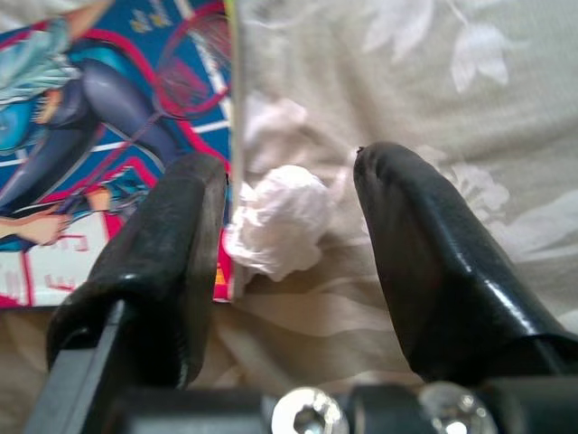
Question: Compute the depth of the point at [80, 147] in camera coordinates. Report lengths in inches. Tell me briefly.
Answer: Somewhere near 6.3 in.

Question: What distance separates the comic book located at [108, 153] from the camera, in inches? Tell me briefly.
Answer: It's about 6.2 in away.

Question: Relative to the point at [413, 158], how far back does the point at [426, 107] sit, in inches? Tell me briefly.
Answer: Roughly 2.3 in farther from the camera.

